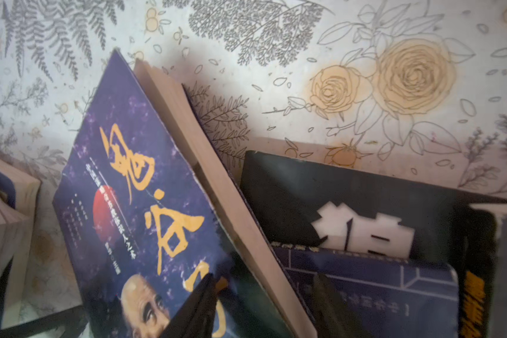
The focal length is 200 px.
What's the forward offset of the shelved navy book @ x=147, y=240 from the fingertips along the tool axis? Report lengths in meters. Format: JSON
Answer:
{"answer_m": 0.018}
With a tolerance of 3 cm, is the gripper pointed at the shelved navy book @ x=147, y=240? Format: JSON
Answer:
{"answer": false}
